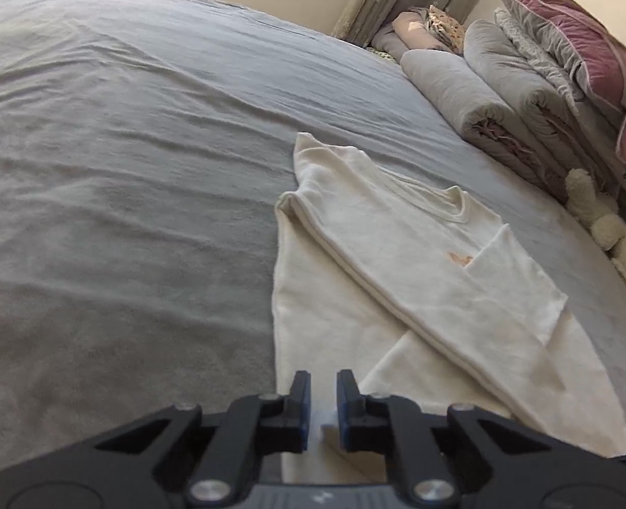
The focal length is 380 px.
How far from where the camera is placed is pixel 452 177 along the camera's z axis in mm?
525

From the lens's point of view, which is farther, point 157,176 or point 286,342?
point 157,176

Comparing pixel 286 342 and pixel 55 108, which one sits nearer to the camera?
pixel 286 342

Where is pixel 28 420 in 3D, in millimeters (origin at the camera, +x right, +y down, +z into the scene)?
(-109, 60, 105)

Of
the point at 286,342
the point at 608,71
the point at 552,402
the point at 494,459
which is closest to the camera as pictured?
the point at 494,459

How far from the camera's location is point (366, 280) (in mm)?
244

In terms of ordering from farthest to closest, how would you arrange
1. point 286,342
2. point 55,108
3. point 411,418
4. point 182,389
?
point 55,108, point 286,342, point 182,389, point 411,418

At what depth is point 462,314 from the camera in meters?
0.262

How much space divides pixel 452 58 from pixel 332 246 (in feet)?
3.433

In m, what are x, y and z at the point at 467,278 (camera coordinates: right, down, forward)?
(0.128, 0.018, 0.299)

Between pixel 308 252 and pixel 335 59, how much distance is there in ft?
2.685

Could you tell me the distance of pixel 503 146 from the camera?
2.609 feet

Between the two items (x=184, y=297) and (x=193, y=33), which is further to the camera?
(x=193, y=33)

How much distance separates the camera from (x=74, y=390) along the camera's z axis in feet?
0.407

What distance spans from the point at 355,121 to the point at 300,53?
0.381 m

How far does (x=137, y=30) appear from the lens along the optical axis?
0.527m

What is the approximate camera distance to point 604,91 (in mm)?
558

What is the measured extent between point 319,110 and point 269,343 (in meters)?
0.394

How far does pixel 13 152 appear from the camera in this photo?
0.206 m

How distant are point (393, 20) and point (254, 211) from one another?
2.363 meters

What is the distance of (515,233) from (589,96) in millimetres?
462

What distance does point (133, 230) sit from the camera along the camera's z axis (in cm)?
20.4

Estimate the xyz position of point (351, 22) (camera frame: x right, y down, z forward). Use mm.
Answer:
(223, -1413, 2010)
